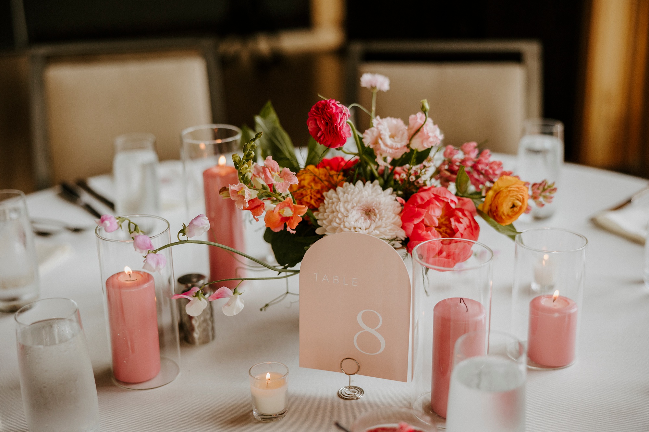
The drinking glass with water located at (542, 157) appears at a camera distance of 1.55 m.
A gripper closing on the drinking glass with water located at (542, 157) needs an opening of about 0.07 m.
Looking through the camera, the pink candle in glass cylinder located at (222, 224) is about 1.32 m away.
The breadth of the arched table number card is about 0.13 m.
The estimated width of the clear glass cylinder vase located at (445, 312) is 0.09 m.
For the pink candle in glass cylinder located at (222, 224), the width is 0.05 m.
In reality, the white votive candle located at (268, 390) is 0.04 m wide.
